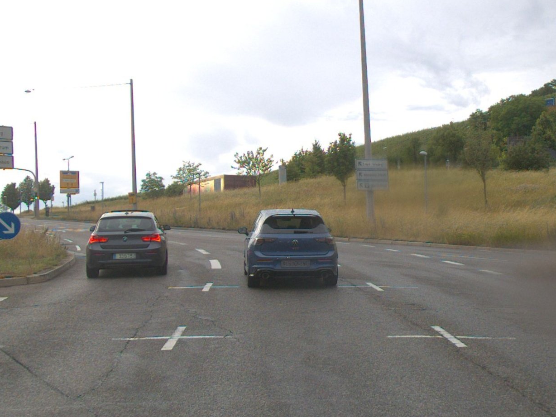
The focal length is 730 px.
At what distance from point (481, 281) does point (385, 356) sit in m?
7.74

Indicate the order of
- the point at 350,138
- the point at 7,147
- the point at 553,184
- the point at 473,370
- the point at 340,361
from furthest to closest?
the point at 350,138 > the point at 553,184 > the point at 7,147 > the point at 340,361 > the point at 473,370

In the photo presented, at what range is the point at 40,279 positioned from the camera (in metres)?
16.5

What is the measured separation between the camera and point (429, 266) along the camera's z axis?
61.3 ft

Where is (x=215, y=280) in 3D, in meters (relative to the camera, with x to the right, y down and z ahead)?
(-1.35, 1.49, 16.27)

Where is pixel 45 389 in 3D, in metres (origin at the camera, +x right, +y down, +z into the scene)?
(-2.05, 1.53, 6.72)

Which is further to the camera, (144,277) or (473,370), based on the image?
(144,277)

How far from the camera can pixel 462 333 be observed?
8.74 meters

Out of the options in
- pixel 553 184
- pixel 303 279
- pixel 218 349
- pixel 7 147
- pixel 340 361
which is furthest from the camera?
pixel 553 184

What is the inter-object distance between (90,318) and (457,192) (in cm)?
4729

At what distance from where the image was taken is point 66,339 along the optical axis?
915cm

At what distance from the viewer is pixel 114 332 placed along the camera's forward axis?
9705 mm

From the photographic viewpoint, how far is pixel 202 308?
38.8ft

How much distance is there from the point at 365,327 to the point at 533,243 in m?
17.5

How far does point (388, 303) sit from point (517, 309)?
2105 millimetres

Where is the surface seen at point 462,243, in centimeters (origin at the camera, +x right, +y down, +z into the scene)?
(716, 129, 2784)

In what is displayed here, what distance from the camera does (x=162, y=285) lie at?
1542cm

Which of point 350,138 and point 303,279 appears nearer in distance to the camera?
point 303,279

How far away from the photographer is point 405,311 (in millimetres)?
10624

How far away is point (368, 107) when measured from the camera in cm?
3663

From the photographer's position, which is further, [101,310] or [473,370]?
[101,310]

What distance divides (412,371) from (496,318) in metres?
3.39

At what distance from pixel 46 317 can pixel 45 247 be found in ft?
39.8
